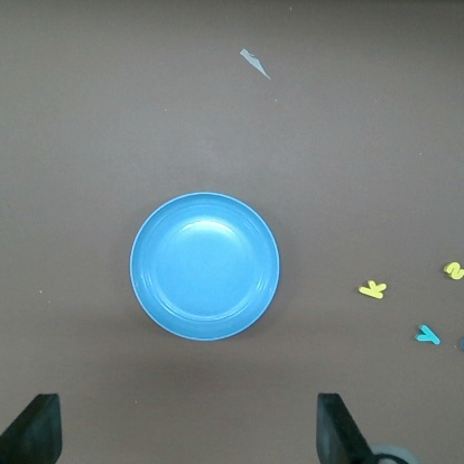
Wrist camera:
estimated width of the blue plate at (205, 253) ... 20 cm.
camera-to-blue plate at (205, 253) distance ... 59 cm.
